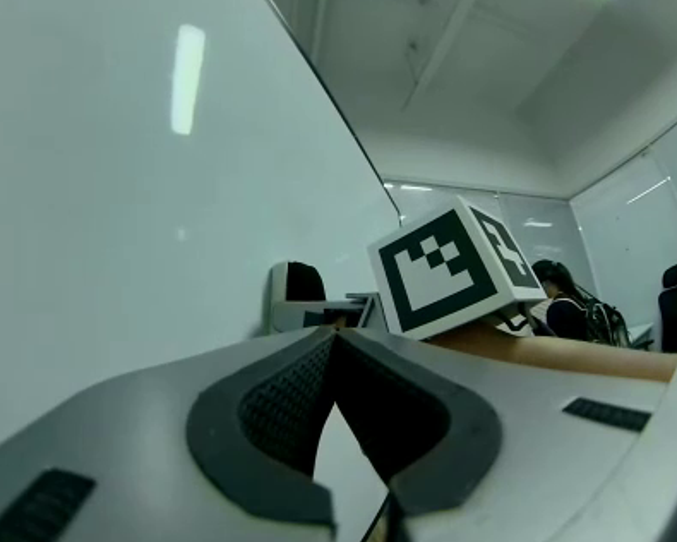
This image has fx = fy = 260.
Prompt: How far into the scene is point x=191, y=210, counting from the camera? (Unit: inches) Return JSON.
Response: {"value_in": 6.7}

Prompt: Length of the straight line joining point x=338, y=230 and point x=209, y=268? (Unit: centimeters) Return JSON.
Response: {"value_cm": 28.0}

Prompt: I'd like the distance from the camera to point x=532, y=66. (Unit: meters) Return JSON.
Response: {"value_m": 1.910}

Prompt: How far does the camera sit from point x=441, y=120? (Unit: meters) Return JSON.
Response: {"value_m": 2.351}

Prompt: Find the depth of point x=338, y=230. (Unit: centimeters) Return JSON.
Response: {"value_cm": 44.2}

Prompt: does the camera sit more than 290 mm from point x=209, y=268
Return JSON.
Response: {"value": false}

